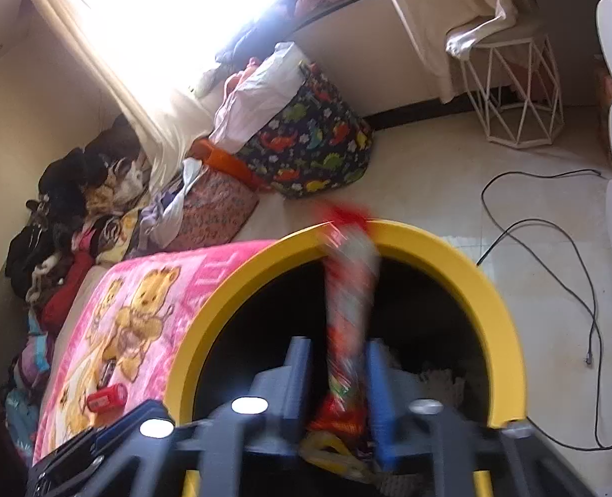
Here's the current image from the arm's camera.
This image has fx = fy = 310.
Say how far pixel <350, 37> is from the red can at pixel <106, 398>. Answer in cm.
About 142.5 cm.
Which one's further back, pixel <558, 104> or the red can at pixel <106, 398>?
Pixel <558, 104>.
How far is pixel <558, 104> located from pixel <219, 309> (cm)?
About 121.6 cm.
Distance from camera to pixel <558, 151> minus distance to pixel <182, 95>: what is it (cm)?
About -80.0 cm.
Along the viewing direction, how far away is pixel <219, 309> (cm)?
About 27.4 cm.
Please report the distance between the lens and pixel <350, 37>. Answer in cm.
About 108.2 cm.
